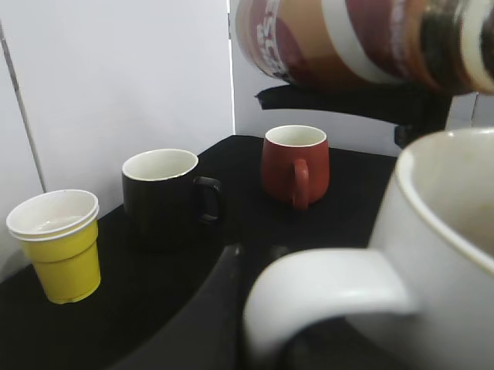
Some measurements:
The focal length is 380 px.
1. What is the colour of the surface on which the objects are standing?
The objects are standing on a black surface.
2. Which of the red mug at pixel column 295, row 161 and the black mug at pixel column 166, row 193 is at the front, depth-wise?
The black mug.
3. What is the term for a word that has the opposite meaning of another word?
A word that has the opposite meaning of another word is called an antonym.
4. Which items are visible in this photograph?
Several mugs, a small yellow cup and part of a dark gripper are visible.
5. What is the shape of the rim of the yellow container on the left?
Round
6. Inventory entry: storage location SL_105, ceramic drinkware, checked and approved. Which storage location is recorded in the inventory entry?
SL_105
